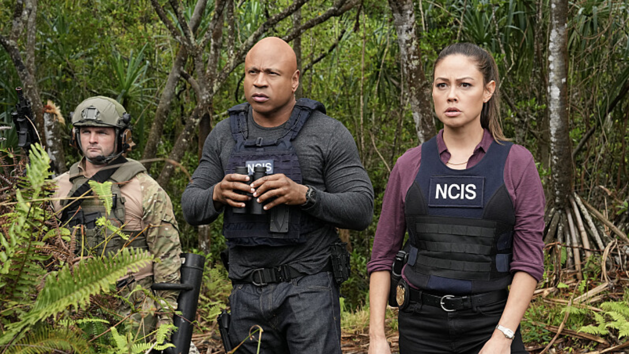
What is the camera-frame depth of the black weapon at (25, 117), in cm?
306.1
